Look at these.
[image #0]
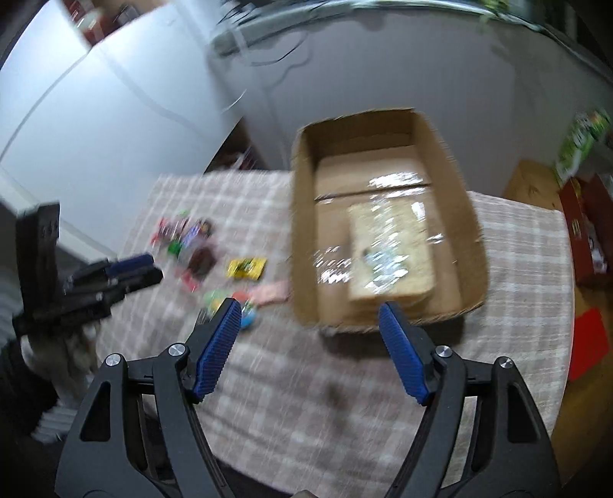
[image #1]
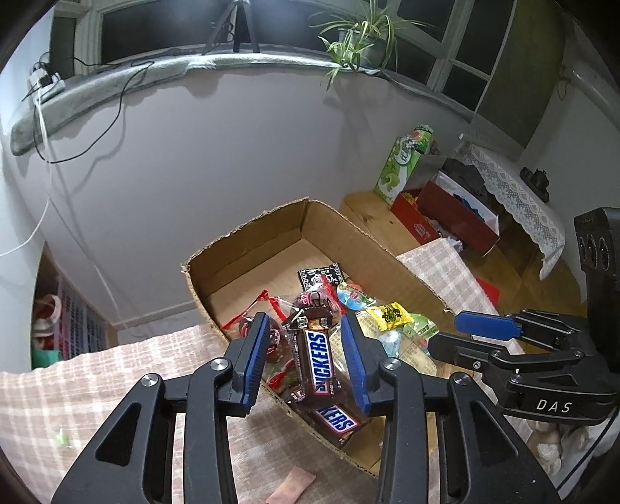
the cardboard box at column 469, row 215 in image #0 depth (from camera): 18.4 centimetres
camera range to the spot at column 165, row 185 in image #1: 46.6 centimetres
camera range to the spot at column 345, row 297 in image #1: 24.2 centimetres
